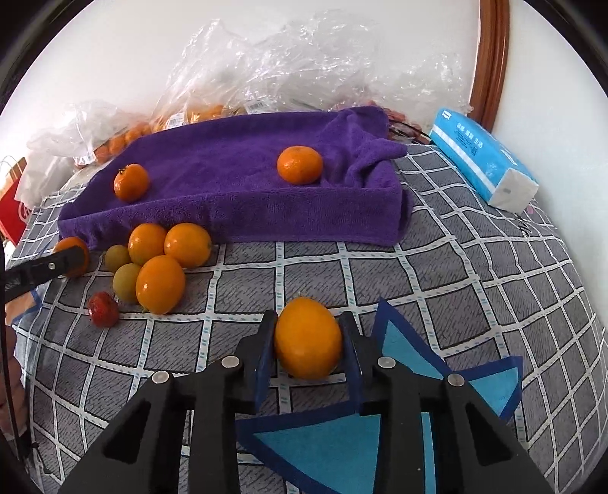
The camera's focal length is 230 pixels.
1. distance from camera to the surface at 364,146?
8 in.
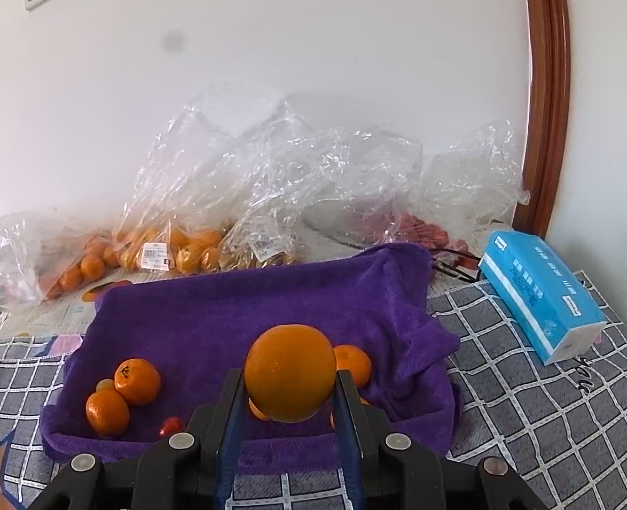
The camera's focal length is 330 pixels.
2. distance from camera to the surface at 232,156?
17 in.
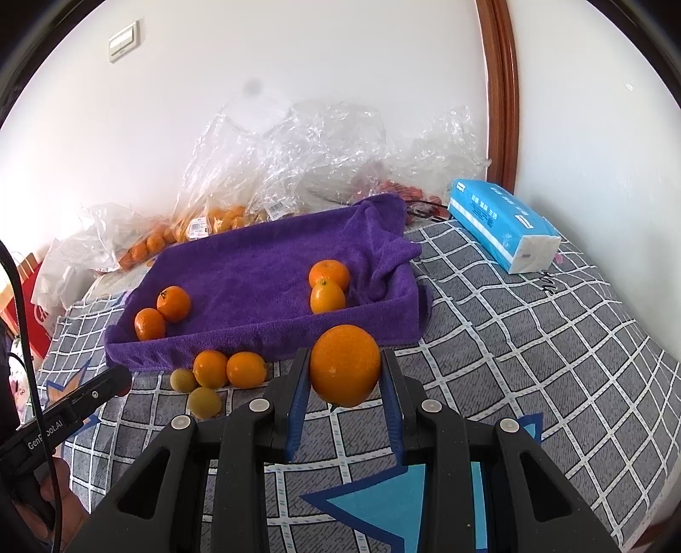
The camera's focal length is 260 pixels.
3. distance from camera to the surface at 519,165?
18 in.
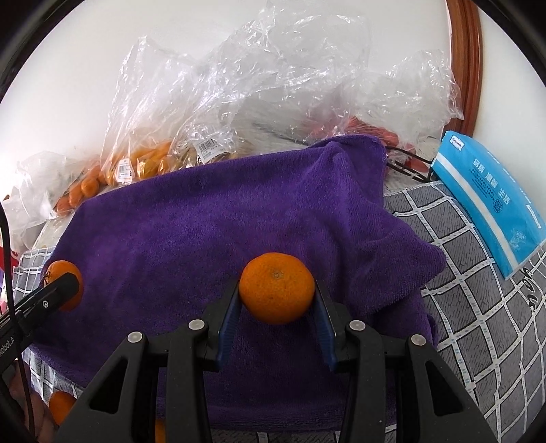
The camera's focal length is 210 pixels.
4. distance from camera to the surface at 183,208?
8 in.
